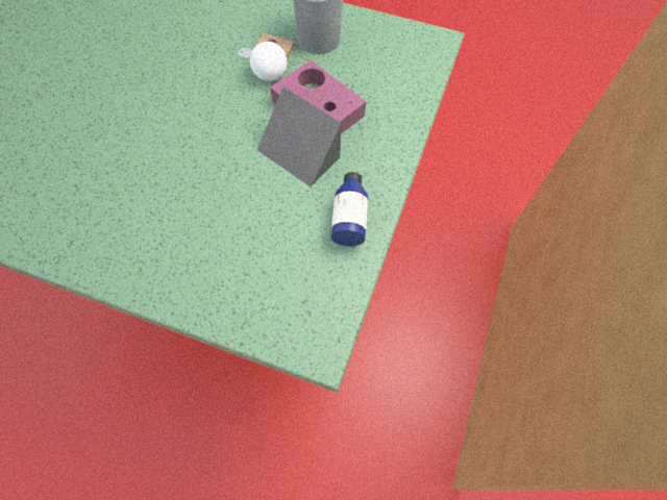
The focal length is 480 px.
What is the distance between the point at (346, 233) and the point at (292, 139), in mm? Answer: Approximately 200 mm.
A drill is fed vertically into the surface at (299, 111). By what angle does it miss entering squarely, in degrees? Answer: Approximately 48 degrees.
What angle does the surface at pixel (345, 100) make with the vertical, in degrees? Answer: Approximately 90 degrees.
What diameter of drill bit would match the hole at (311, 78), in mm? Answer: Approximately 49 mm.
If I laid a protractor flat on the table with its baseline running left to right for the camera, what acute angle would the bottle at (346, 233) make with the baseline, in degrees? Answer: Approximately 85 degrees.
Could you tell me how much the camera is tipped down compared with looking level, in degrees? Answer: Approximately 63 degrees.
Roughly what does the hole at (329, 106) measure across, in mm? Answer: Approximately 22 mm.
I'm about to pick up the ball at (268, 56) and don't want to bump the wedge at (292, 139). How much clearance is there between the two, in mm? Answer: Approximately 87 mm.
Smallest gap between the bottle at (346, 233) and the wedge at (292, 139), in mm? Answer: Approximately 40 mm.
